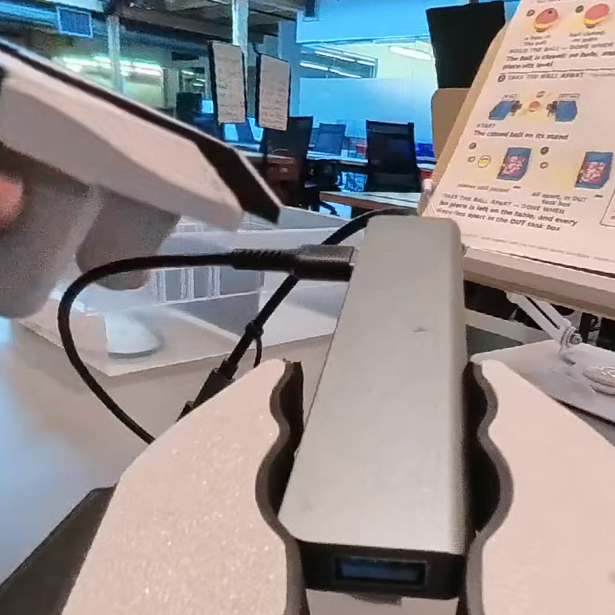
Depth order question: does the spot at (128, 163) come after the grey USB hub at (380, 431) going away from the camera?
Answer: Yes.
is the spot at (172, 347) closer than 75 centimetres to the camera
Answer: Yes.
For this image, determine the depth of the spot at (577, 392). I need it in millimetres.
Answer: 484
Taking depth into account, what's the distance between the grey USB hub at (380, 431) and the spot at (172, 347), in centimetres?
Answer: 42.9
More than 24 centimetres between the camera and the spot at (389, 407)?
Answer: No.
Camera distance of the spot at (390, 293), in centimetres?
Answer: 15.0
